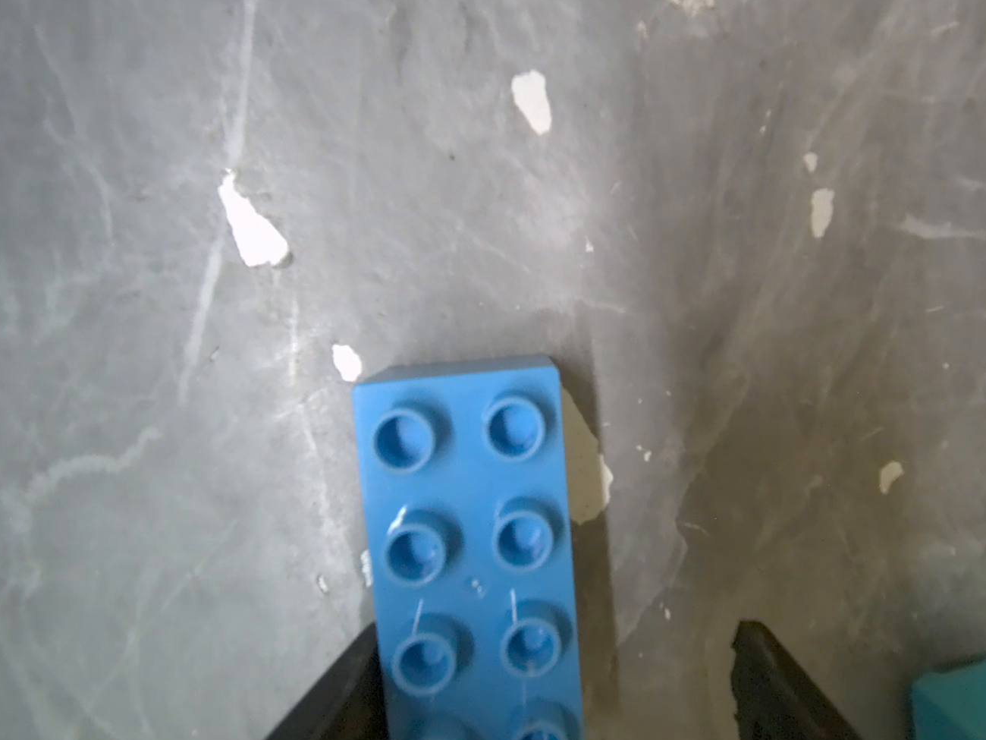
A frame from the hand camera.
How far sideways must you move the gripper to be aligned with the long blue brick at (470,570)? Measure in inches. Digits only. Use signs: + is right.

-0.6

